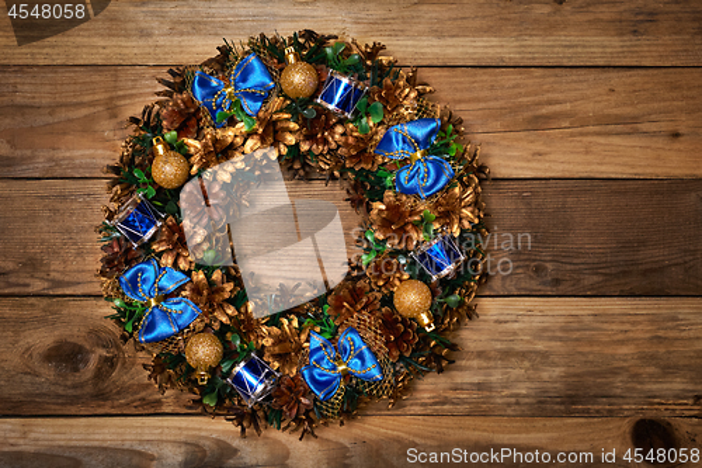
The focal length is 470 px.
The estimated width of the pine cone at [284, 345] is 0.05 metres.
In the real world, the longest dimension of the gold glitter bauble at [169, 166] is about 0.05 metres.
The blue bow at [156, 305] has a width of 0.07 metres.
